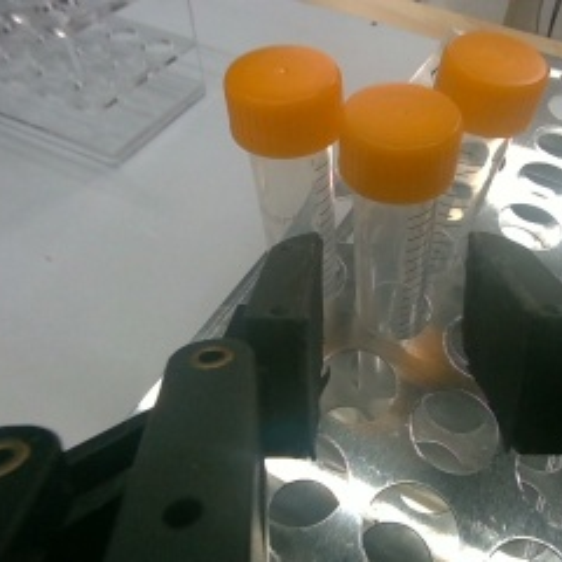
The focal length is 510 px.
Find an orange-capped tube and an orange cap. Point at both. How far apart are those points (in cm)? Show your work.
Orange-capped tube: pixel (401, 134), depth ~ 8.0 cm
Orange cap: pixel (279, 78), depth ~ 8.7 cm
Difference across the image ~ 2.4 cm
Depth difference = 8.7 - 8.0 = 0.7 cm
Straight-line distance = sqrt(difference across the image**2 + depth difference**2) = sqrt(2.4**2 + 0.7**2) = 2.5 cm
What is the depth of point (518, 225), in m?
0.15
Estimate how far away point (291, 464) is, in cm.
10.2
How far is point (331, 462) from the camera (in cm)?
10.3
